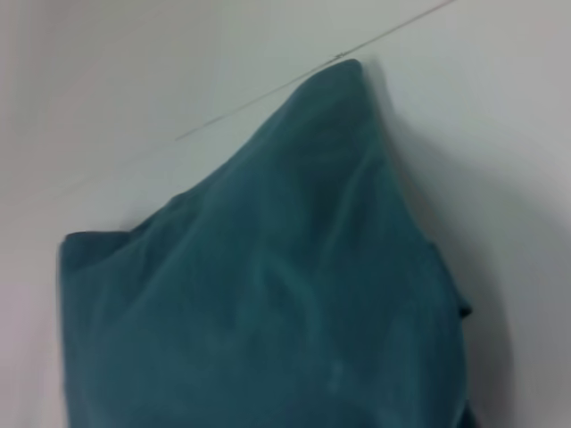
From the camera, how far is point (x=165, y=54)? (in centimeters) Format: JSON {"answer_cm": 47.7}
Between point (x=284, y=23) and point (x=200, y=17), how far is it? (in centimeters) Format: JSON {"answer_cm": 10.9}
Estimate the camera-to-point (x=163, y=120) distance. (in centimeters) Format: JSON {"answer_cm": 44.3}
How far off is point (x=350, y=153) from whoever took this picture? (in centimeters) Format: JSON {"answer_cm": 27.7}
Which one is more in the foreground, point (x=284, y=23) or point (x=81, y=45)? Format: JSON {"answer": "point (x=284, y=23)"}
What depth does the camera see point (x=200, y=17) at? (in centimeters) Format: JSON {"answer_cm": 46.1}
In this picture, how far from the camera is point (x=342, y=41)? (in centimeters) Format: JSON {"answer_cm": 34.2}
